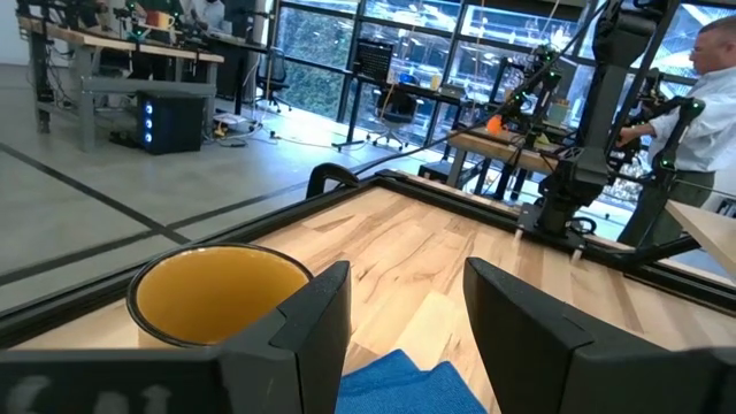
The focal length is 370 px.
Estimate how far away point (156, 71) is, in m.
3.30
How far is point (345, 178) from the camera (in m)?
0.74
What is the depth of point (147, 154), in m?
3.11
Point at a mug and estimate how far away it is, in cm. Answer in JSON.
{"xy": [211, 286], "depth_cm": 27.5}
